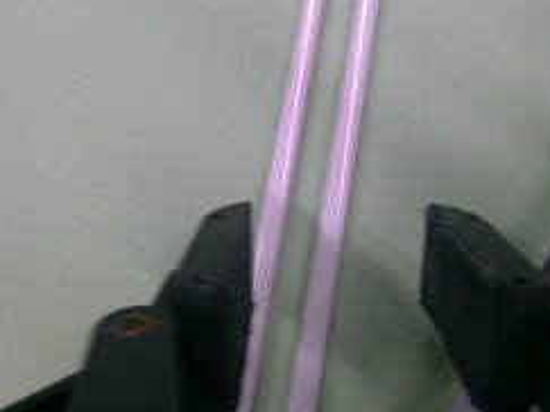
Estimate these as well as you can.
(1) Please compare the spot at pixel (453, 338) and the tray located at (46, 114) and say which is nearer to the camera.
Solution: the spot at pixel (453, 338)
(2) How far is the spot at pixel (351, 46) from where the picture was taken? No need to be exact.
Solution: roughly 126 mm
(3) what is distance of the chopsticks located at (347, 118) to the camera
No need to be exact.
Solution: roughly 124 mm
